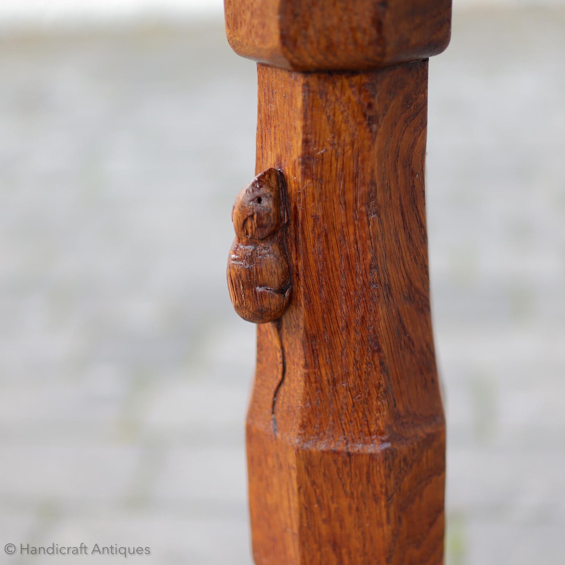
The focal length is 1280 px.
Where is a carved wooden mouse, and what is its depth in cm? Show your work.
Pixel: (260, 250)
Edge pixels: (257, 323), (264, 171)
Apparent size = sqrt((264 - 257)^2 + (323 - 171)^2) = 152 px
Real size ≈ 4.7 cm
Depth = focal length * real size / apparent size = 1280 * 4.7 / 152 = 39.6 cm
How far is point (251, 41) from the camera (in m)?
0.38
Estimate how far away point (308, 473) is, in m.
0.41
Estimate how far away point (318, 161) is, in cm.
38.6
